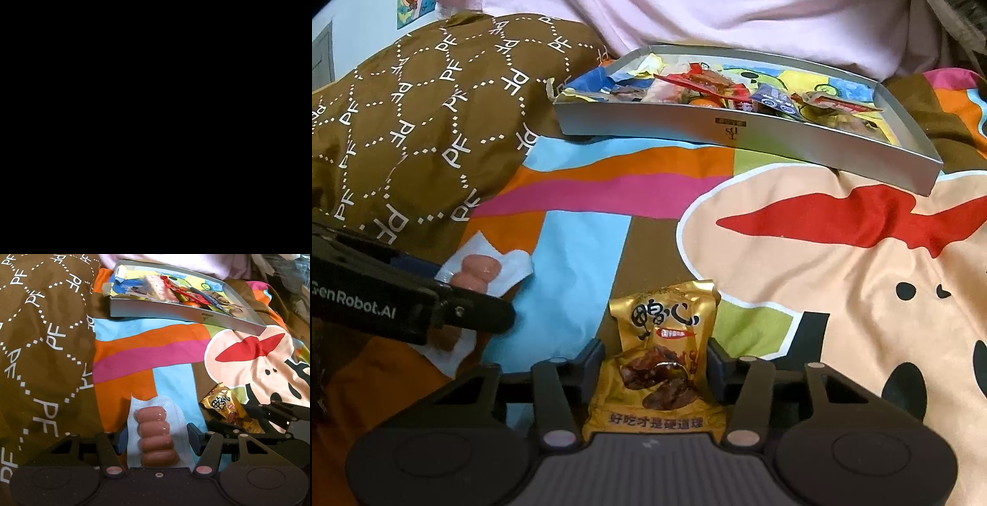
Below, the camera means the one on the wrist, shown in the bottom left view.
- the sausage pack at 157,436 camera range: 133 millimeters.
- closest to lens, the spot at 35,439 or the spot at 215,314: The spot at 35,439.
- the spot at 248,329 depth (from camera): 282 millimeters.
